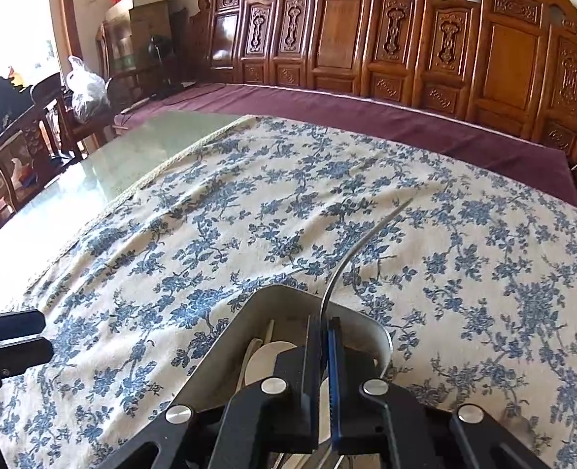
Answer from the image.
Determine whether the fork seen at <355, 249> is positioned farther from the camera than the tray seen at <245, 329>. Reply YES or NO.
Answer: YES
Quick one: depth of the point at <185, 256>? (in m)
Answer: approx. 0.373m
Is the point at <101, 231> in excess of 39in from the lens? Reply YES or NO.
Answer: NO
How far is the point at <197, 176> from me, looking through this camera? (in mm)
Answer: approx. 523mm
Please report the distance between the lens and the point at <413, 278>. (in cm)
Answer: approx. 31.0cm
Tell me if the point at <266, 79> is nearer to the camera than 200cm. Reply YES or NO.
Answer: YES
